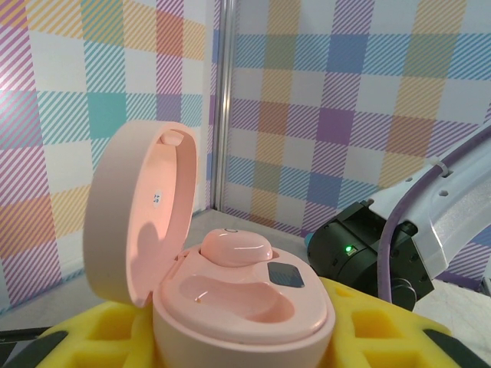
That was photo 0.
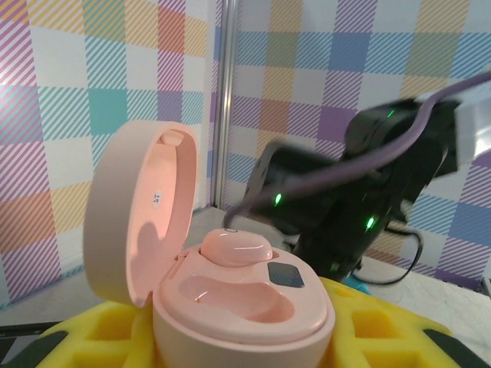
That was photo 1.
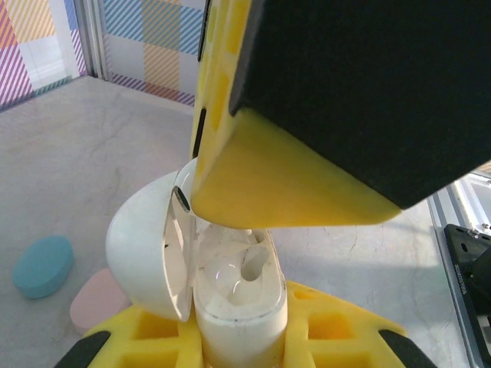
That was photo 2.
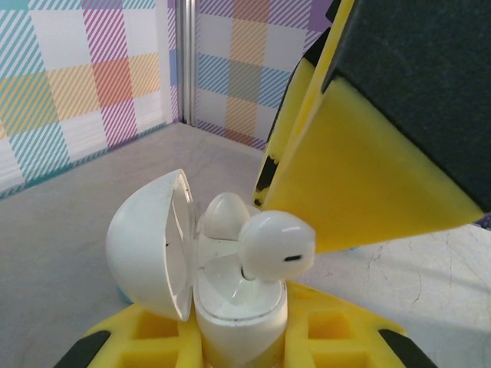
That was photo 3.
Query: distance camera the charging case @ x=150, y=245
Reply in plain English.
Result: The depth of the charging case @ x=150, y=245 is 0.056 metres.
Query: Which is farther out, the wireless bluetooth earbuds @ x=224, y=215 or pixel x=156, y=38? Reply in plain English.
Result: Between the wireless bluetooth earbuds @ x=224, y=215 and pixel x=156, y=38, the one lying at greater depth is pixel x=156, y=38.
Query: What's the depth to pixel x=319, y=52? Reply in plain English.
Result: Relative to the camera, pixel x=319, y=52 sits at a depth of 0.113 metres.
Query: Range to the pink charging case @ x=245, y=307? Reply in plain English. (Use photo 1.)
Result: Relative to the camera, the pink charging case @ x=245, y=307 sits at a depth of 0.061 metres.
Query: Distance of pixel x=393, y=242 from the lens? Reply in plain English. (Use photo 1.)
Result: The scene depth at pixel x=393, y=242 is 0.775 metres.
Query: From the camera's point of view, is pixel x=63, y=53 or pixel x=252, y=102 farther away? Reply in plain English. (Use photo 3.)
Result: Looking at pixel x=252, y=102 and pixel x=63, y=53, the one further back is pixel x=252, y=102.
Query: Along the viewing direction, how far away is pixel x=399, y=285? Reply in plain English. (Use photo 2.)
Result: Relative to the camera, pixel x=399, y=285 sits at a depth of 0.348 metres.
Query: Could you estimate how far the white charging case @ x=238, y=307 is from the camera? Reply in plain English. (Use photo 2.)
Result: The z-distance from the camera to the white charging case @ x=238, y=307 is 0.059 metres.
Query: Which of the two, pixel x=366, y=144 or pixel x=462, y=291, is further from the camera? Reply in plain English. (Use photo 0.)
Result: From the camera's viewpoint, the farther of pixel x=366, y=144 and pixel x=462, y=291 is pixel x=366, y=144.
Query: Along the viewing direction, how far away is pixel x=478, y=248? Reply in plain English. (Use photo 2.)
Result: The distance from the camera to pixel x=478, y=248 is 0.407 metres.
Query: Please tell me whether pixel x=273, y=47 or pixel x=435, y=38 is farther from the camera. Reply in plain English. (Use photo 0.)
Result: As for pixel x=273, y=47 and pixel x=435, y=38, the farther away is pixel x=273, y=47.
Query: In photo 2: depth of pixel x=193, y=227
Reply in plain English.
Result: From the look of it, pixel x=193, y=227 is 0.079 metres from the camera.
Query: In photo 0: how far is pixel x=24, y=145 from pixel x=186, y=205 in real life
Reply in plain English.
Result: Between pixel x=186, y=205 and pixel x=24, y=145, the distance is 0.505 metres.
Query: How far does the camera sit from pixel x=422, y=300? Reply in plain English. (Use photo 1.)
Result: Pixel x=422, y=300 is at a depth of 0.586 metres.
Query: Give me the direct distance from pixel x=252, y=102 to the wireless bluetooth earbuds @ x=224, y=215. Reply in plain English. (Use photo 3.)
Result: Pixel x=252, y=102 and the wireless bluetooth earbuds @ x=224, y=215 sit about 0.693 metres from each other.
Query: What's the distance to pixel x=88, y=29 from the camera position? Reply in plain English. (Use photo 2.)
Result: In camera coordinates, pixel x=88, y=29 has a depth of 0.644 metres.
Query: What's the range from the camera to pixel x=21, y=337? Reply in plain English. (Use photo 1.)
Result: The range from the camera to pixel x=21, y=337 is 0.380 metres.
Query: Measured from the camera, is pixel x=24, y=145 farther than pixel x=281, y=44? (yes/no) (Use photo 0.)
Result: no
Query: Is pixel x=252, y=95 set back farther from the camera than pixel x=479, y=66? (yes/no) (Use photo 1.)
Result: yes
